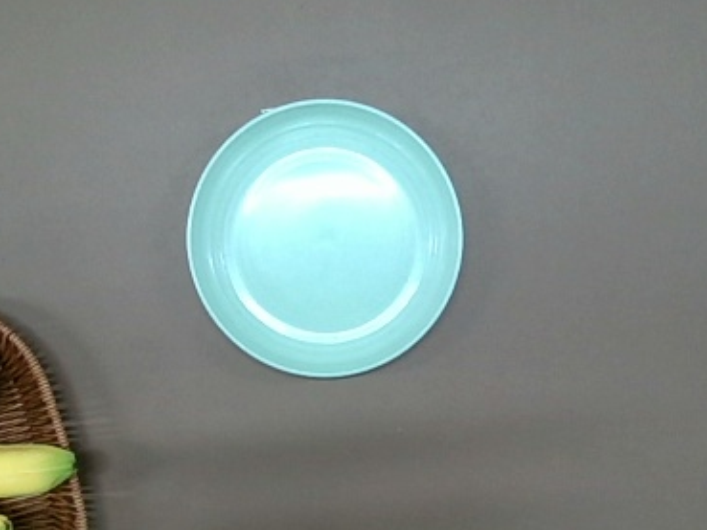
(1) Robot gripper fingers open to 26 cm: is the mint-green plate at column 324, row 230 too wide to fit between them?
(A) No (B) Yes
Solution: (A)
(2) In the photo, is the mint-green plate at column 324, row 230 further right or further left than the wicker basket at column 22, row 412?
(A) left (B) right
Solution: (B)
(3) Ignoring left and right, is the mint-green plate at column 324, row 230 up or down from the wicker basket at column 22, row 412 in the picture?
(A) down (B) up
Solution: (B)
